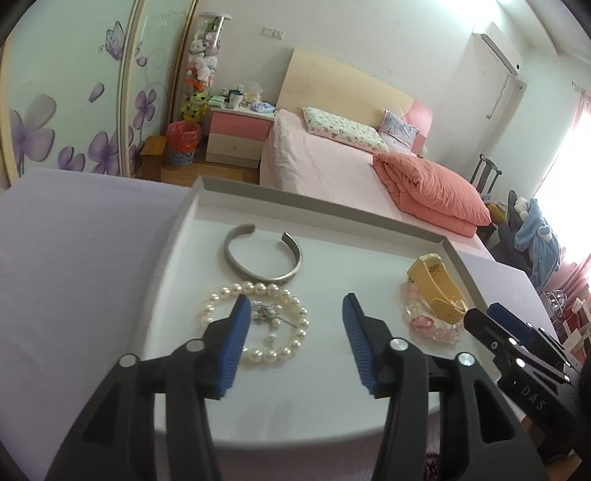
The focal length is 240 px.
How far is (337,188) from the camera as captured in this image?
1050 millimetres

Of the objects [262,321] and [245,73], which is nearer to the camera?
[262,321]

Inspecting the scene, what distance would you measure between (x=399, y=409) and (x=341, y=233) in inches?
8.74

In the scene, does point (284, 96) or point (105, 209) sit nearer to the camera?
point (105, 209)

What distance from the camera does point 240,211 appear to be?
9.00 inches

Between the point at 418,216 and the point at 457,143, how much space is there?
1915 mm

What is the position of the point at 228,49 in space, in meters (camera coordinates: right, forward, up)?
(-0.532, 1.366, 1.510)

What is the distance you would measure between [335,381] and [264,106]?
6.189 ft

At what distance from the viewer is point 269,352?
0.460 feet

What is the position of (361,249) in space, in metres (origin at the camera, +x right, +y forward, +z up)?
(0.073, 0.257, -0.010)

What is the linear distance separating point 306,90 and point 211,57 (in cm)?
80.4

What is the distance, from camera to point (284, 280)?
186 mm

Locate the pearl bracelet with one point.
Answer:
[256,323]

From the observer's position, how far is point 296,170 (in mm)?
1043

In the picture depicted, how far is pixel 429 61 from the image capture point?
4.926ft

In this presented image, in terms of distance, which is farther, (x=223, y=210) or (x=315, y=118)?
(x=315, y=118)

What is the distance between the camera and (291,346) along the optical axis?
0.494 feet

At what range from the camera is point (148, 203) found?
20.8cm

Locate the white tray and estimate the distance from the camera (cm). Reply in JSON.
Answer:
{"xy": [206, 207], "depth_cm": 21.8}
